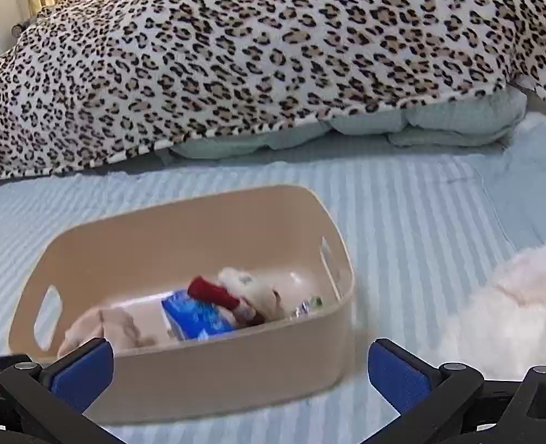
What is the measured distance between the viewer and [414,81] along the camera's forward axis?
0.610 metres

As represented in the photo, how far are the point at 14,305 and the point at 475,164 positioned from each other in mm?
752

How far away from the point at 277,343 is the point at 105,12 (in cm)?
75.9

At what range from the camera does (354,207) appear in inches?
22.72

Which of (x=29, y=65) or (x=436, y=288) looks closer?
(x=436, y=288)

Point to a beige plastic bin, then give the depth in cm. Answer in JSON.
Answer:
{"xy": [249, 379], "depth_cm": 30.5}

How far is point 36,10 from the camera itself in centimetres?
140.7

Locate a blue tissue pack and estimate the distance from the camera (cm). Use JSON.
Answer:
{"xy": [197, 317], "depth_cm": 35.5}

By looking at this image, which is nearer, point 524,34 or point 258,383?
point 258,383

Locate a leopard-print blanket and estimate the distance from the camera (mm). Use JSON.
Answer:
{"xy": [265, 61], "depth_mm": 625}

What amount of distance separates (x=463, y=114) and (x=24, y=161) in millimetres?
883

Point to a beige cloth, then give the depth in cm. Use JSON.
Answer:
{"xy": [107, 322], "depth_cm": 35.4}

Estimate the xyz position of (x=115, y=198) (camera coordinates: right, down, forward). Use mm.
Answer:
(-273, -44, 675)

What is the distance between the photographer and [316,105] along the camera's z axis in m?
0.658

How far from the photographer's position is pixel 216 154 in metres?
0.749

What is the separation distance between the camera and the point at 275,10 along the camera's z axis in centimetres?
60.3

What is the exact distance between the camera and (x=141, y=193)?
0.678 m

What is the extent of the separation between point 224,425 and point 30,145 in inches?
28.55

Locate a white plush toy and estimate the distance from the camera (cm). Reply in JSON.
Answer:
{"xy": [545, 319], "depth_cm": 24.7}

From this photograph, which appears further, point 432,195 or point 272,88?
point 272,88

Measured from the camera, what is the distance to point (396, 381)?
0.373 ft

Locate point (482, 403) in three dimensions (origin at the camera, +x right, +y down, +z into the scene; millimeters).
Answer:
(49, 41, 79)
